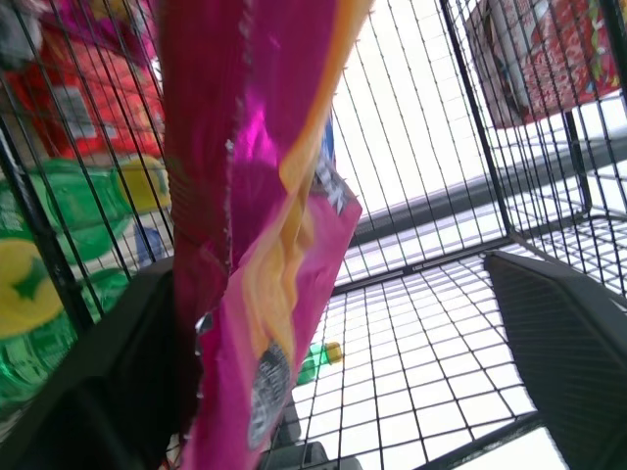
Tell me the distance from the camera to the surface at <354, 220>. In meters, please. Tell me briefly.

It's 0.163m away.

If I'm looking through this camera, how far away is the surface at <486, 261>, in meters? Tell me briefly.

0.101m, roughly.

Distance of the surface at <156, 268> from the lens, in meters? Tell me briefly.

It's roughly 0.075m from the lens.

